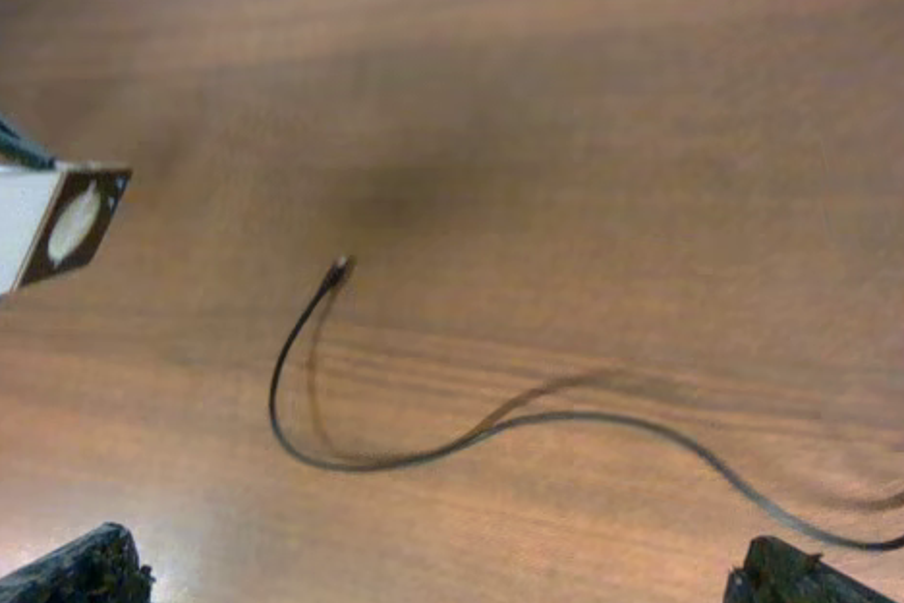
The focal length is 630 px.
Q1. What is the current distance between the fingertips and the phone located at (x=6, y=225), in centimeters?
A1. About 29.0 cm straight-line.

